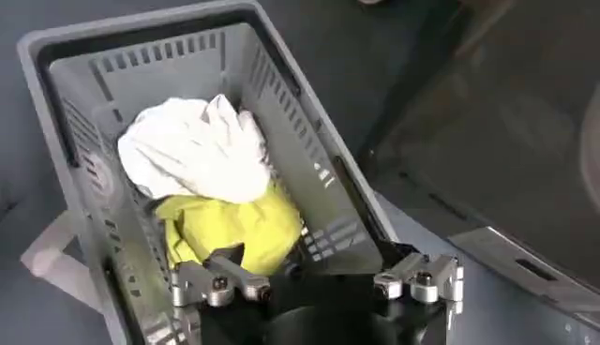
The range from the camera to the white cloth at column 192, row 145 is 498 millimetres.
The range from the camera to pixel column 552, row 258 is 529 millimetres.
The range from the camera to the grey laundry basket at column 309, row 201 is 510 millimetres.
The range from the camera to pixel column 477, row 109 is 398 millimetres.
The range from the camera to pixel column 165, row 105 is 512 millimetres.
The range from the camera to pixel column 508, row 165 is 427 millimetres.
